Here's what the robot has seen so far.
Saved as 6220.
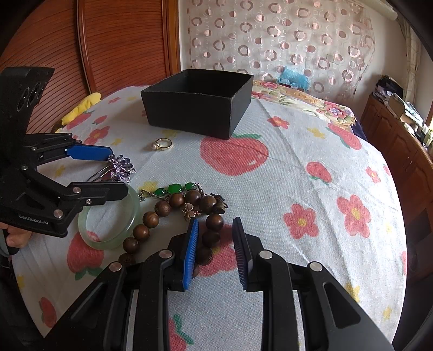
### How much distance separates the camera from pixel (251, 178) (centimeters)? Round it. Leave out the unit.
16

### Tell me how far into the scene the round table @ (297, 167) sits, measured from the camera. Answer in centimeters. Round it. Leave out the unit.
17

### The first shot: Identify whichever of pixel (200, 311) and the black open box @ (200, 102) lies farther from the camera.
black open box @ (200, 102)

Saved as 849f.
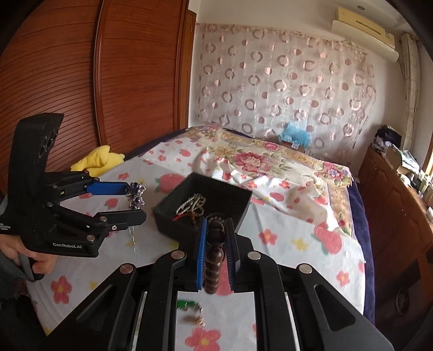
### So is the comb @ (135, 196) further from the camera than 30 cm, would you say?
no

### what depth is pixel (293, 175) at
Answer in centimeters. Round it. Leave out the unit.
101

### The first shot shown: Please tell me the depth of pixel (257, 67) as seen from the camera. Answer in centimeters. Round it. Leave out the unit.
161

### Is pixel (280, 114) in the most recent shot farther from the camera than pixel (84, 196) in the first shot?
yes

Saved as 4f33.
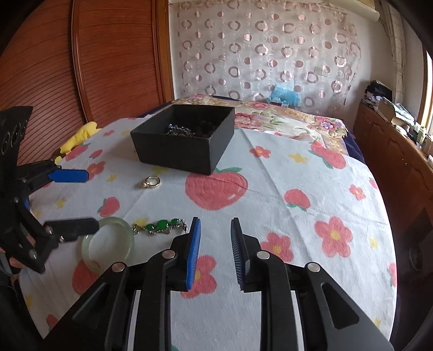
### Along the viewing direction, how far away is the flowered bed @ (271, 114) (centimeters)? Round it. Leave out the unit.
113

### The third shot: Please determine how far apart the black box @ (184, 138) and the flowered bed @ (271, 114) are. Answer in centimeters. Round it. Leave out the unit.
114

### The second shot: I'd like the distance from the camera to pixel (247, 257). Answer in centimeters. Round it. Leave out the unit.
7

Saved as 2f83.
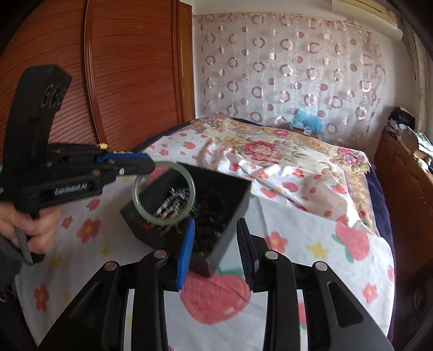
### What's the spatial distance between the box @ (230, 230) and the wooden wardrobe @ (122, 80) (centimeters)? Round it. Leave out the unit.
101

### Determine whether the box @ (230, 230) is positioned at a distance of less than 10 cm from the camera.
no

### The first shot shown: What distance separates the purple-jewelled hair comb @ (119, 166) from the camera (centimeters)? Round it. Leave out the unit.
15

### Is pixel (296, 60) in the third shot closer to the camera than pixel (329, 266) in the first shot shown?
no

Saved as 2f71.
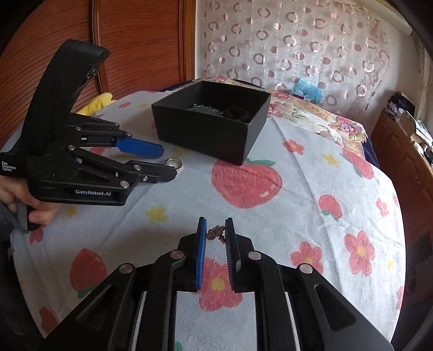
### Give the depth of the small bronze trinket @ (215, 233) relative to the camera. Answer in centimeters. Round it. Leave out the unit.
12

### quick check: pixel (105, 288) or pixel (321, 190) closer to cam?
pixel (105, 288)

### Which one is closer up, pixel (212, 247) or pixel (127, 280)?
pixel (127, 280)

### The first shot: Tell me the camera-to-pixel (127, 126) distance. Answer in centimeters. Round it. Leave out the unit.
23

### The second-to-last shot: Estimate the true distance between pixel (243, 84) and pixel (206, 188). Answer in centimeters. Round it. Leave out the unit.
193

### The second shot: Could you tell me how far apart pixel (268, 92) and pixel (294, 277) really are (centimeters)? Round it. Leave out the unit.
207

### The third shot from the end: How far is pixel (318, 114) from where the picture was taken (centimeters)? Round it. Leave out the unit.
161

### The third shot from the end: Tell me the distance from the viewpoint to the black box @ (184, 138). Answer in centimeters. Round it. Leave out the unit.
19

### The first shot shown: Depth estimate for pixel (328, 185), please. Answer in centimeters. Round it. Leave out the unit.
16

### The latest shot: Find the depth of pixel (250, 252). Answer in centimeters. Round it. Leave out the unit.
8

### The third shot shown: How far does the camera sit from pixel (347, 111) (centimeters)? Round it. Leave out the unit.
141

